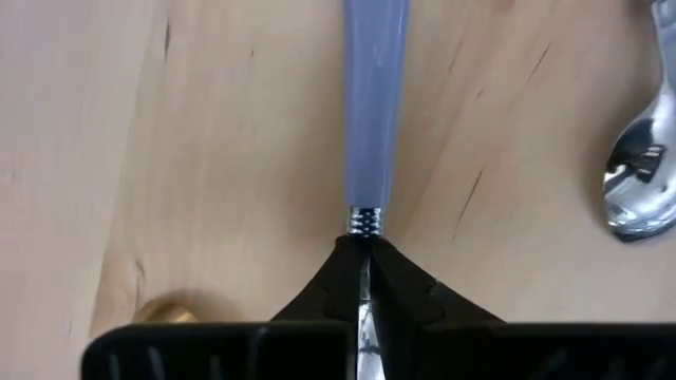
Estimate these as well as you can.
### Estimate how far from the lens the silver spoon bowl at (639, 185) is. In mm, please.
about 100 millimeters

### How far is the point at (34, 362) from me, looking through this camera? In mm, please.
about 129 millimeters

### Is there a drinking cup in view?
No, there is no drinking cup in view.

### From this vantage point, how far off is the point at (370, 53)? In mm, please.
about 91 millimeters

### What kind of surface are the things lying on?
A light wooden surface.

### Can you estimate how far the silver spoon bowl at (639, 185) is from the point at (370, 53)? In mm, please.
about 88 millimeters

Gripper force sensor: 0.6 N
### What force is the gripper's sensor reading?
0.6 N

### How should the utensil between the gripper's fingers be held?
Firmly, so it doesn't twist or slip.

